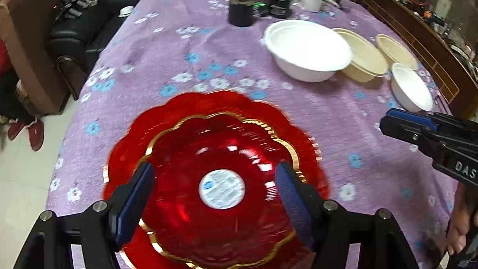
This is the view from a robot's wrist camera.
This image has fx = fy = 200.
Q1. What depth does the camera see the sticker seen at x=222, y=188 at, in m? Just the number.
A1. 0.201

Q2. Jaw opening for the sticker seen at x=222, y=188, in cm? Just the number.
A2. 4.8

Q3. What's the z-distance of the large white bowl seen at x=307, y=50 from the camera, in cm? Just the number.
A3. 35.1

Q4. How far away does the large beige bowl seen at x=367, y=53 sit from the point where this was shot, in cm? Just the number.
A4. 35.5

